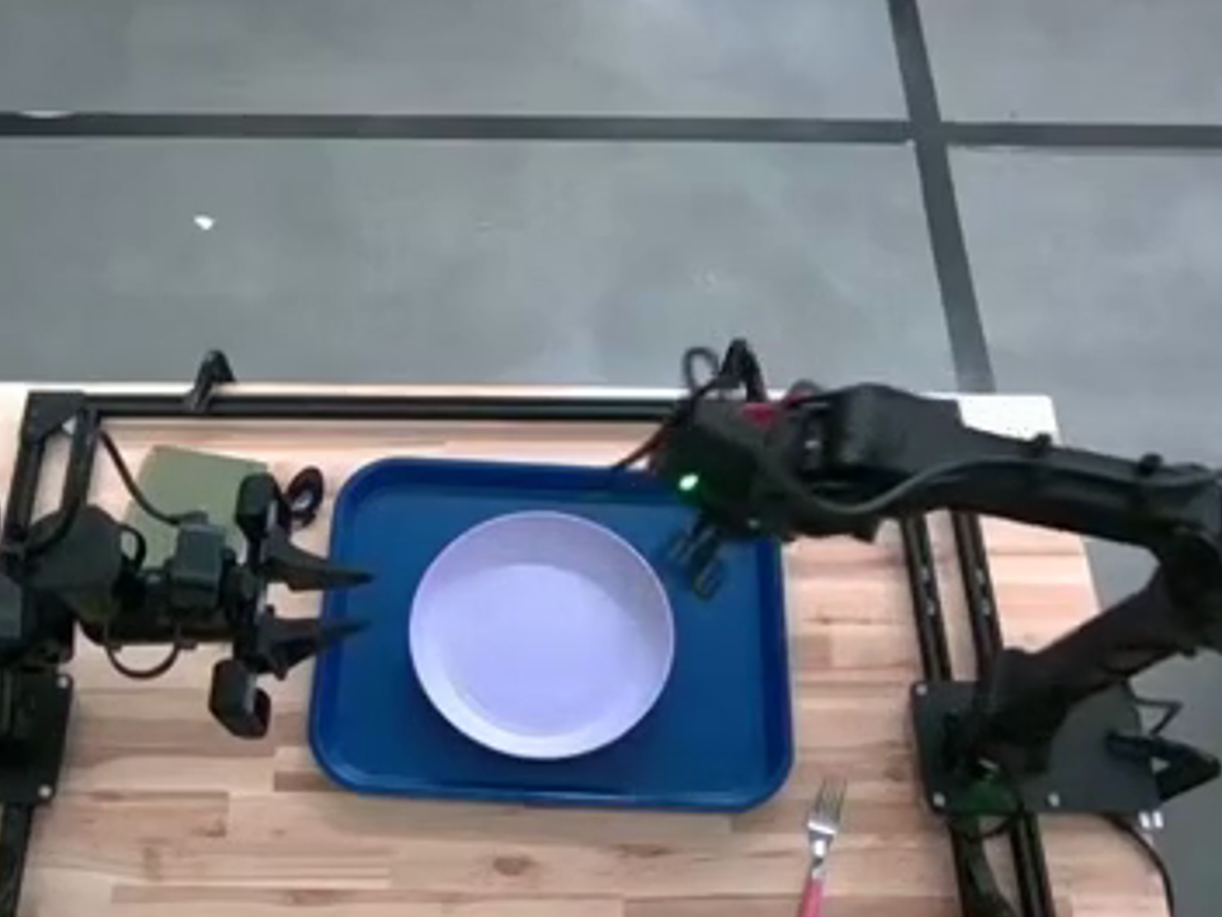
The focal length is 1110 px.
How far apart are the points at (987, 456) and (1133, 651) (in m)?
0.228
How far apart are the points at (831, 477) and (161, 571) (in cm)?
45.9
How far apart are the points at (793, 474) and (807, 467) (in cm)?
3.3
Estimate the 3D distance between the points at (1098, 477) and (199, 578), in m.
0.558
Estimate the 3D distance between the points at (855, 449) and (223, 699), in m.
0.434
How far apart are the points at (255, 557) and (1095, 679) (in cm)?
63.0
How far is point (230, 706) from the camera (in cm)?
75.3
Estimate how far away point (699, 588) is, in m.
0.831
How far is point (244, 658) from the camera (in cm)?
75.0
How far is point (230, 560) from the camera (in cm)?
79.1
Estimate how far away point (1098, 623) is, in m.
0.810
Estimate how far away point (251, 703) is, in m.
0.748
